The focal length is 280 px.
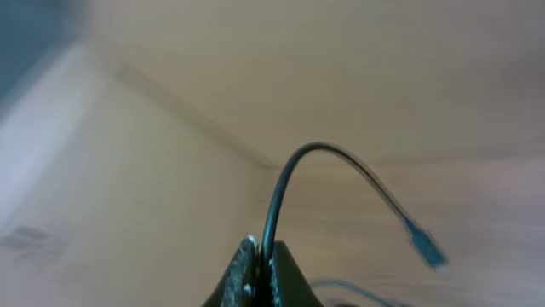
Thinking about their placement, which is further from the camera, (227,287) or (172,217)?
(172,217)

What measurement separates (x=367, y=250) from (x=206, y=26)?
57.8 cm

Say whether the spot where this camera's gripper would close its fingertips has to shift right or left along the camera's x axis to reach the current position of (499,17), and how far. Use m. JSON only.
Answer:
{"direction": "right", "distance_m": 0.275}

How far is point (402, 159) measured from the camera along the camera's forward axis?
2.190ft

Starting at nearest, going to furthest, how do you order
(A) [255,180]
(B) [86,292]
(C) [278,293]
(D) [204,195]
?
(C) [278,293]
(B) [86,292]
(D) [204,195]
(A) [255,180]

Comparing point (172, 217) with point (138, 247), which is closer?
point (138, 247)

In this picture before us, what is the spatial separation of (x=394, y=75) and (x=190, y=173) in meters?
0.729

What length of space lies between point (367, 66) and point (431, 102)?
0.135 m

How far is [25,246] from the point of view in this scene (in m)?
0.684

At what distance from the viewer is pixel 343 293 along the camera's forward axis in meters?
0.619

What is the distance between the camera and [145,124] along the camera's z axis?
88.3cm

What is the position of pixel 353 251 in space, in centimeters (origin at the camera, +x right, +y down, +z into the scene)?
(19.7, 23.2, 64.8)

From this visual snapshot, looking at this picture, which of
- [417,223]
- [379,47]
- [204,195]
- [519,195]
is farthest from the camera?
[204,195]

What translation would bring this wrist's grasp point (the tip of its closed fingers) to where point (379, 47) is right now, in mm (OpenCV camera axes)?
(168, -196, 327)

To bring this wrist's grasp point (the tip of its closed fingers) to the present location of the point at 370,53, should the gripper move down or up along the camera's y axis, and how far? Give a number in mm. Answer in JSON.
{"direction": "up", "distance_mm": 192}

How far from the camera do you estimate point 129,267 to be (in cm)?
81.2

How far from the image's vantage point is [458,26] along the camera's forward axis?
1.160ft

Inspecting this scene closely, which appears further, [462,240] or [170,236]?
[170,236]

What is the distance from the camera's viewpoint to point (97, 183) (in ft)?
2.587

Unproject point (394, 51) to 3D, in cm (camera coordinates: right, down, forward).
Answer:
(19.1, -15.4, 42.0)

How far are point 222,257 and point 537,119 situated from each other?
3.057 ft

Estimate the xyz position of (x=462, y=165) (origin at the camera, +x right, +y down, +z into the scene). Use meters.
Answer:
(0.389, 0.027, 0.553)

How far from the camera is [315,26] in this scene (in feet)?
1.394

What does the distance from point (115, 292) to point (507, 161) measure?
99.4 centimetres

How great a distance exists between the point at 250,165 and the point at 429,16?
2.767ft

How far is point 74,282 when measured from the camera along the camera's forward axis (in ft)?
2.395

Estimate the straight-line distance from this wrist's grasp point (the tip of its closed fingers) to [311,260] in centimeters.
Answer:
69.6
